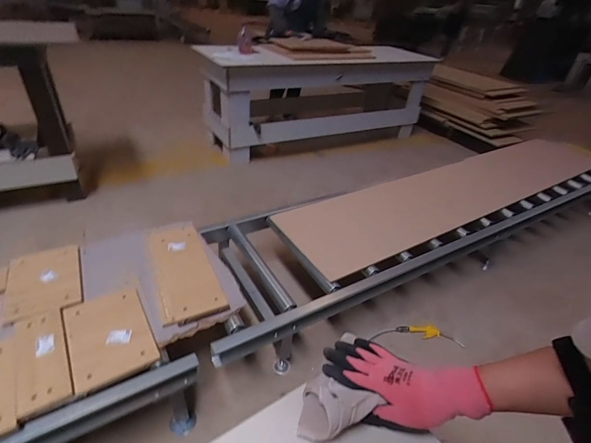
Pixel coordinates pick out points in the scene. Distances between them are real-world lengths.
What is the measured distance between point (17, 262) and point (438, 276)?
5.945 ft

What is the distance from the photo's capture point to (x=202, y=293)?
3.588 ft

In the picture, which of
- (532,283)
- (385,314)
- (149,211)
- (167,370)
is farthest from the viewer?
(149,211)

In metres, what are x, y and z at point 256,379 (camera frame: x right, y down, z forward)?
(-0.140, 0.565, 1.218)

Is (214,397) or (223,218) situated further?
(223,218)

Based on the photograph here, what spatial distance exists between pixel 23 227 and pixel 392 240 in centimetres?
215.3

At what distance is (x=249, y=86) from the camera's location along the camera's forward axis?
2568 mm

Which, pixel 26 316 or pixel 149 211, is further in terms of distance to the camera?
pixel 149 211

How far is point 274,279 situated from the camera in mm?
1248

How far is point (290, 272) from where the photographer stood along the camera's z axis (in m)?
1.72

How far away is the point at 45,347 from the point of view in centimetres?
92.4

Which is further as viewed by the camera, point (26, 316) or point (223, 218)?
point (223, 218)

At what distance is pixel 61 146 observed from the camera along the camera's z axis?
1.99m

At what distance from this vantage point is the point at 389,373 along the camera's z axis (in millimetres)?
446

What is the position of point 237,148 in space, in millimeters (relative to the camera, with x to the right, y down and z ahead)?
(-471, -588, 2747)

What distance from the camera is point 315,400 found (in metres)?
0.43

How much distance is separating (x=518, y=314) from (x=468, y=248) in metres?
0.47

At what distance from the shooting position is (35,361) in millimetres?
892

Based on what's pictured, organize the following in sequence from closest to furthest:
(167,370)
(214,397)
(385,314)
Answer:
(167,370) → (214,397) → (385,314)

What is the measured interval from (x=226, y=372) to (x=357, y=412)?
923mm

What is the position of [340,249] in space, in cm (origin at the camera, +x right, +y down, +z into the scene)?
(30.6, 18.9, 232.3)

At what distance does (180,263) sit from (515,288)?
172.7cm

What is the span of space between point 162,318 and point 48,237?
1224 mm
